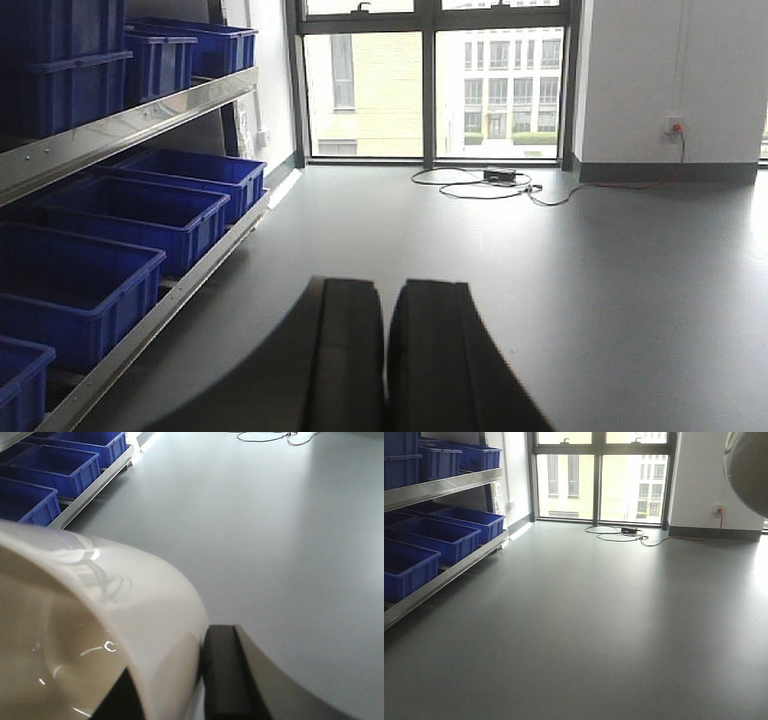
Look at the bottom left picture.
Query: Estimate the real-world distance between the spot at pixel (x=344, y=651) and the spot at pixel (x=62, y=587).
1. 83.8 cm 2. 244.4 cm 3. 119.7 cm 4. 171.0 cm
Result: 3. 119.7 cm
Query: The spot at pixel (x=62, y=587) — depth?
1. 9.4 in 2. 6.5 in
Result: 2. 6.5 in
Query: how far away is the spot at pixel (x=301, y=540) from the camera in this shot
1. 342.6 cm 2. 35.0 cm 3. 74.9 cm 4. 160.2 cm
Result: 4. 160.2 cm
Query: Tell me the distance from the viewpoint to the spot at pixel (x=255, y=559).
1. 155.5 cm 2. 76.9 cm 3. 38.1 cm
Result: 1. 155.5 cm
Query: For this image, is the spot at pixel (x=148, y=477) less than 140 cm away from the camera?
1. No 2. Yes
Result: 1. No
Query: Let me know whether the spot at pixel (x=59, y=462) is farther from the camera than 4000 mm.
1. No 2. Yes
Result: 1. No
